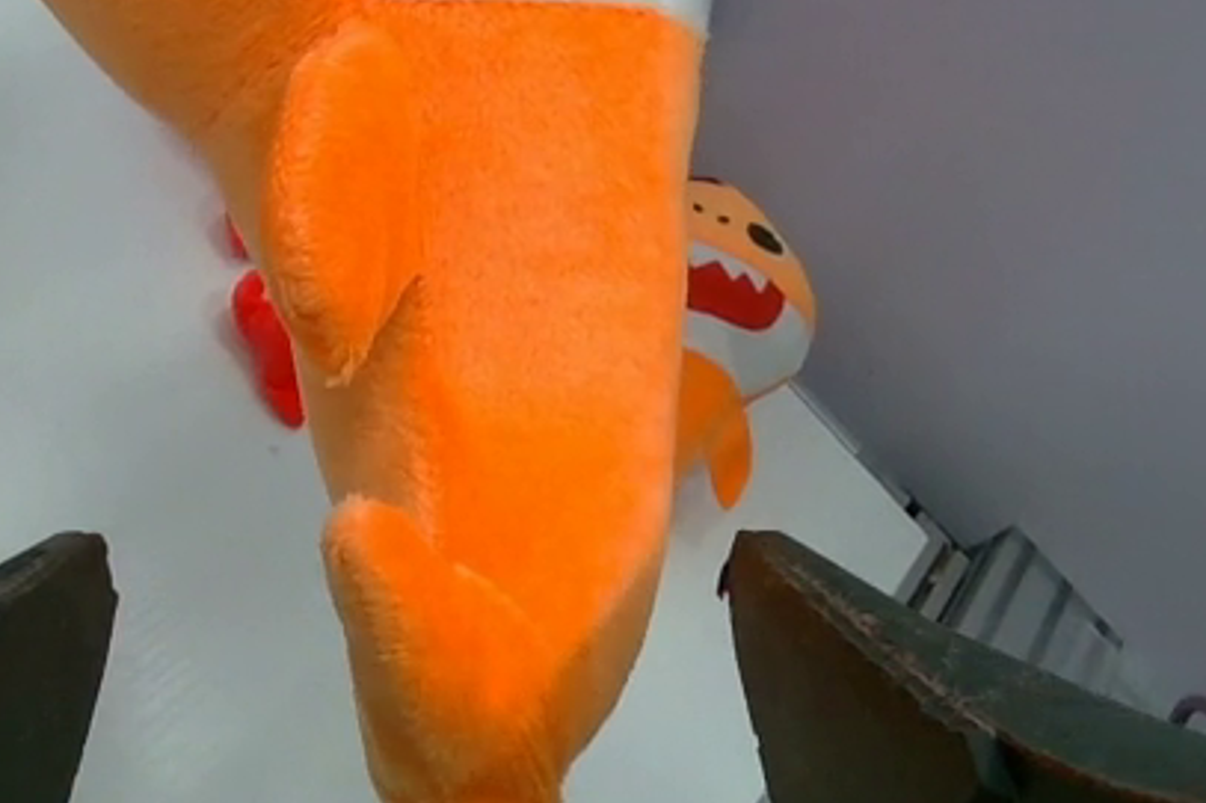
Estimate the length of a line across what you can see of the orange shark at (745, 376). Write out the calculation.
Physical span ≈ 13.4 cm
Edge pixels: (740, 497), (753, 207)
Span in pixels = √((753 - 740)² + (497 - 207)²) = 290 px
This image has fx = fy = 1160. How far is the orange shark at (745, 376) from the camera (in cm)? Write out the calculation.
Depth = focal length × physical span / span in pixels = 1160 × 13.4 / 290 = 53.6 cm
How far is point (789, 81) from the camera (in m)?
0.62
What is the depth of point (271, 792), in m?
0.39
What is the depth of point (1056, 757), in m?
0.08
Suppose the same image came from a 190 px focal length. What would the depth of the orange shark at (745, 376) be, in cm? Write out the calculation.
Depth = focal length × physical span / span in pixels = 190 × 13.4 / 290 = 8.8 cm
